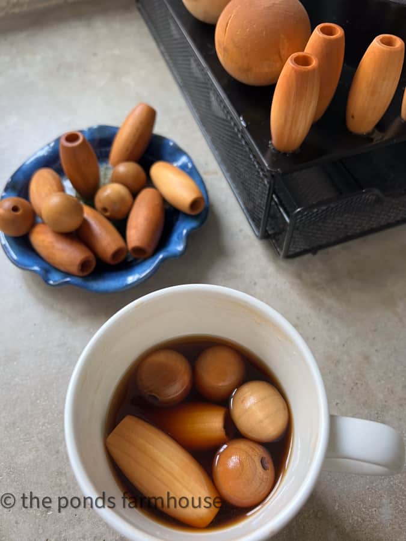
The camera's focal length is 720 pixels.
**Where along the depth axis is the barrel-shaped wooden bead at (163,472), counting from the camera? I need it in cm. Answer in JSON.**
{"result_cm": 26}

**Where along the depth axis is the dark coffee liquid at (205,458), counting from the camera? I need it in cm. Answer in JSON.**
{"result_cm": 28}

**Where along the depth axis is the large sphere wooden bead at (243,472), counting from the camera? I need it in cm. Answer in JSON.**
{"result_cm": 27}

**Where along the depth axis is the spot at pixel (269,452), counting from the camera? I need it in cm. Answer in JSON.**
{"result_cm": 27}

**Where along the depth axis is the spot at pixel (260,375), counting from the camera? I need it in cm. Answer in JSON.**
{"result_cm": 29}

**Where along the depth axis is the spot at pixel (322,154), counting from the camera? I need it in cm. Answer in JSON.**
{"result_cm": 37}

